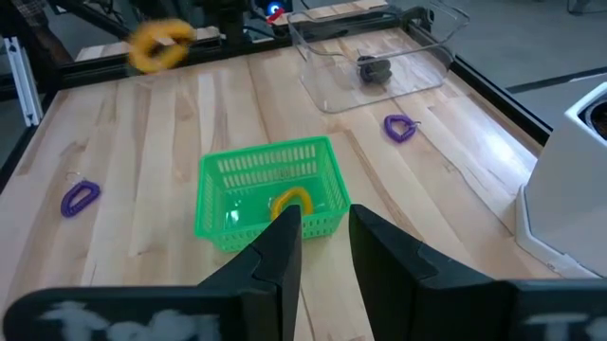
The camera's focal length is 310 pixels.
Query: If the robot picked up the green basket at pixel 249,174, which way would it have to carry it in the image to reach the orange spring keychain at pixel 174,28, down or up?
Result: up
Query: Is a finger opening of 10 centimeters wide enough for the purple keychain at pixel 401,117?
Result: yep
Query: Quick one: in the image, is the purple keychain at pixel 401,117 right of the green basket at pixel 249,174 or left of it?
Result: right
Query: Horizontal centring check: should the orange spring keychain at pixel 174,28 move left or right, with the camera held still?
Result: right
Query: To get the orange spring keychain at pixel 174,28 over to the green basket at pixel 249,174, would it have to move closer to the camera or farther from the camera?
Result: farther
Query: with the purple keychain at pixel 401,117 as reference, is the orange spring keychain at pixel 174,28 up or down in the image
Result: up
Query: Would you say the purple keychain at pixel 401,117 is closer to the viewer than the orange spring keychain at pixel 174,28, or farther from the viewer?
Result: farther
